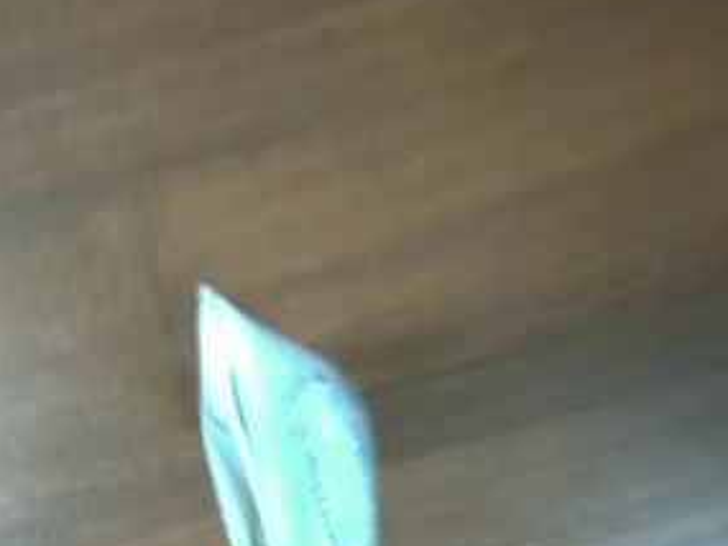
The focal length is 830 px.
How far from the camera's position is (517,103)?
330mm

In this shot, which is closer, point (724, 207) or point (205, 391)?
point (205, 391)

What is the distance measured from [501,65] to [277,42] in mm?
87

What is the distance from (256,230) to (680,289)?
16.6 centimetres

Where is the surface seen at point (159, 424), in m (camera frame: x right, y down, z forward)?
(-0.078, 0.058, 0.309)

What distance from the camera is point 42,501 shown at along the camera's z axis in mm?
303

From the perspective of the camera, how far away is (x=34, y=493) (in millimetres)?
303

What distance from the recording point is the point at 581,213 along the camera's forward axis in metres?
0.329

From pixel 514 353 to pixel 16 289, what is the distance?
19.2 cm

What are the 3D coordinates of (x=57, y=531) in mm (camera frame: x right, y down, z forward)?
(-117, 99, 303)

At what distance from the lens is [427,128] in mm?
326

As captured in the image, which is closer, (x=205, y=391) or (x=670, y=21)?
(x=205, y=391)

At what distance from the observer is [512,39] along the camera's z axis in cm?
33.2

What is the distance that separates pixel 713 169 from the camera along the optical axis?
1.096 feet

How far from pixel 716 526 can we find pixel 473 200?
159 mm

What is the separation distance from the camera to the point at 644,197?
33.1 cm

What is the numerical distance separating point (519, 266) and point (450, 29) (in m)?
0.095

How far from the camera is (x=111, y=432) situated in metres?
0.307

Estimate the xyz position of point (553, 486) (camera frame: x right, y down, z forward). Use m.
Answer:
(0.073, 0.083, 0.319)

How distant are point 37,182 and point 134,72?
2.20 inches
